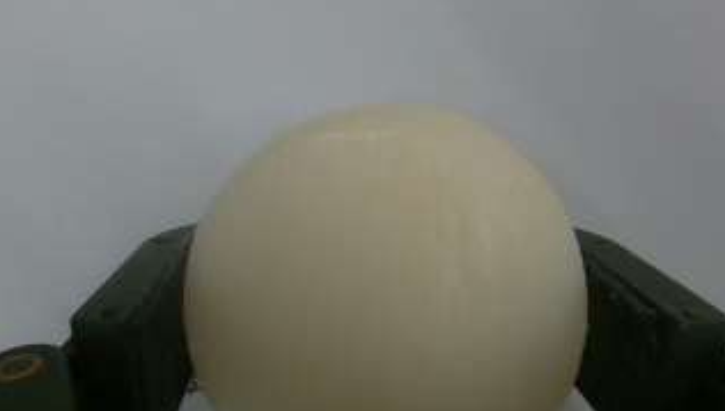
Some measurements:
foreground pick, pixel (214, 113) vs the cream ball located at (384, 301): the cream ball located at (384, 301)
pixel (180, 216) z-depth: 0.107 meters
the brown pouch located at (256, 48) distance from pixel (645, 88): can't see any brown pouch
